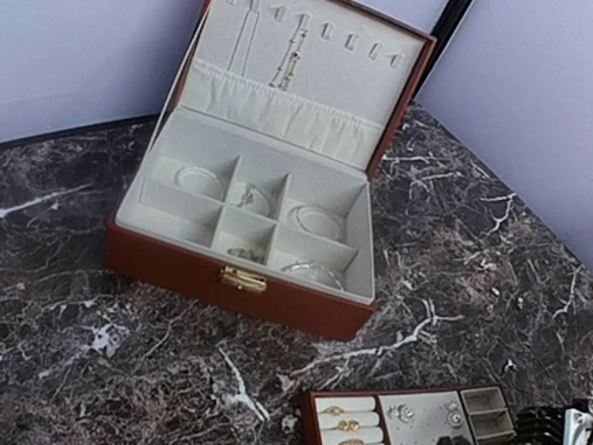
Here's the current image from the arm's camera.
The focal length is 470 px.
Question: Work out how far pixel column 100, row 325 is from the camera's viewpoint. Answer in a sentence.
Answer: Pixel column 100, row 325 has a depth from the camera of 13.6 in.

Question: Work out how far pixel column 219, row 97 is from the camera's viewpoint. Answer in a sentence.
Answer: Pixel column 219, row 97 has a depth from the camera of 18.8 in.

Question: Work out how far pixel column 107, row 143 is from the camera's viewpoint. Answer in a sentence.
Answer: Pixel column 107, row 143 has a depth from the camera of 19.2 in.

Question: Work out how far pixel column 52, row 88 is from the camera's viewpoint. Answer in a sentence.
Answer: Pixel column 52, row 88 has a depth from the camera of 17.5 in.

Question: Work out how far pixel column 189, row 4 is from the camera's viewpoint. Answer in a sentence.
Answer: Pixel column 189, row 4 has a depth from the camera of 19.0 in.

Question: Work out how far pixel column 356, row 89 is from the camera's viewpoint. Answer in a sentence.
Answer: Pixel column 356, row 89 has a depth from the camera of 18.8 in.

